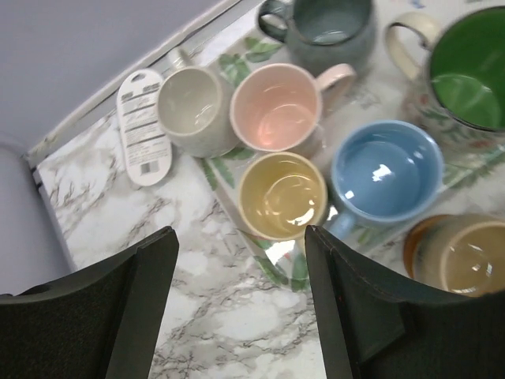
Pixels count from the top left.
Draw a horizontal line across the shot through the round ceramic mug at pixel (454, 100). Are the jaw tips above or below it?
below

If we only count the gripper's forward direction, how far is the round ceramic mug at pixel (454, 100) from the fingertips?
205 millimetres

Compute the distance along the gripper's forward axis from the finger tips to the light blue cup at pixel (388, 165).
153 millimetres

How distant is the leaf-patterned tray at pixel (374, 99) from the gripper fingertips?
286 millimetres

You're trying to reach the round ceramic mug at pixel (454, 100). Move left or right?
right

